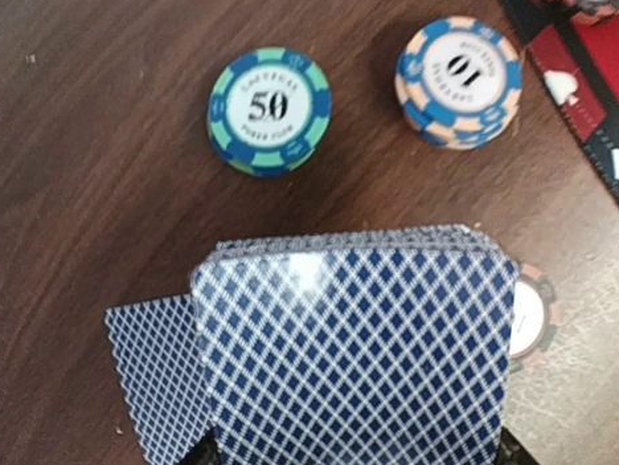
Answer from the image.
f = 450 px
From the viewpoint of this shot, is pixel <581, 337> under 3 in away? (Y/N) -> N
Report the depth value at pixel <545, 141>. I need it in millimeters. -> 148
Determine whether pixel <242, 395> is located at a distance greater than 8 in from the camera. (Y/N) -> N
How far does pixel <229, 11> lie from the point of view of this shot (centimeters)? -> 15.8
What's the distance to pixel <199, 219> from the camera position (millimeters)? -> 157
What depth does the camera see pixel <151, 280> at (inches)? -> 6.2
